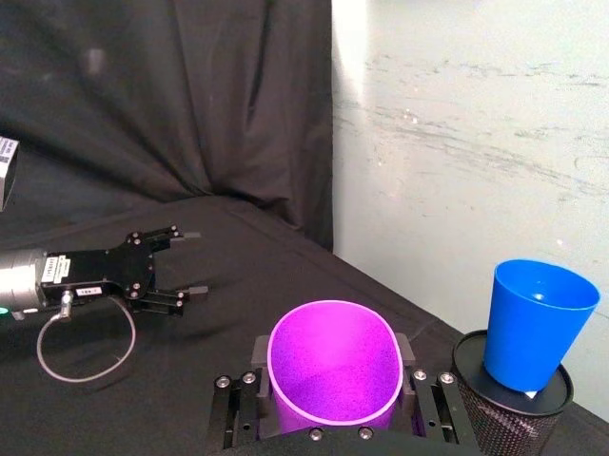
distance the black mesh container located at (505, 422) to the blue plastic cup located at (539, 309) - 9.1 centimetres
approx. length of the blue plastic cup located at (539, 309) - 9.6 centimetres
